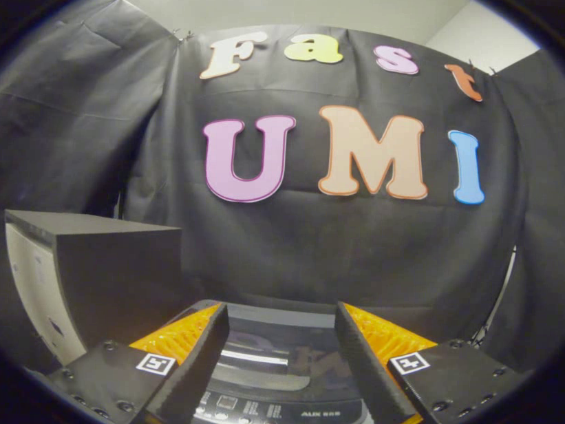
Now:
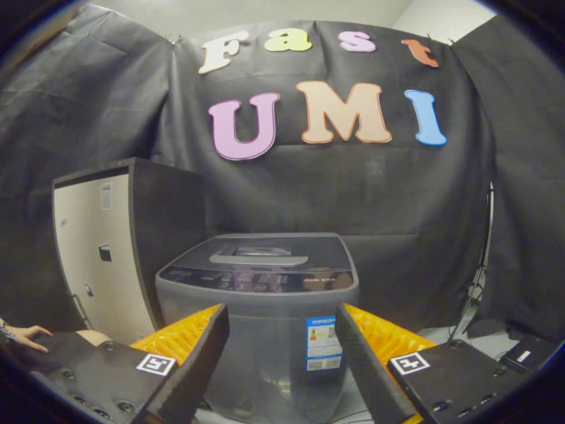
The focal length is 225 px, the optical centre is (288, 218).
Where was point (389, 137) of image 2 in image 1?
[425, 192]
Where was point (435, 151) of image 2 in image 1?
[471, 211]
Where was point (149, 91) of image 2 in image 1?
[138, 96]
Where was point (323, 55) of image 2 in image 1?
[356, 72]
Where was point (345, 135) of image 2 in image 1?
[373, 187]
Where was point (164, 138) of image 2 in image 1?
[148, 156]
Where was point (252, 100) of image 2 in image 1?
[260, 122]
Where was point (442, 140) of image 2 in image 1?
[481, 197]
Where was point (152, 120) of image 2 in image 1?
[136, 133]
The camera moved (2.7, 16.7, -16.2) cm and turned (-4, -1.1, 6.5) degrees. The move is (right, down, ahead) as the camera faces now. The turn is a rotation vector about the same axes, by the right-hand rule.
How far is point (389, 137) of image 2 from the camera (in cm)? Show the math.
Same point in image 1: (425, 192)
Lens distortion: too large to triangulate
Estimated depth ≈ 71.3 cm
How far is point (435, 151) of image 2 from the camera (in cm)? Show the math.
Same point in image 1: (471, 211)
Lens distortion: too large to triangulate
Estimated depth ≈ 70.1 cm
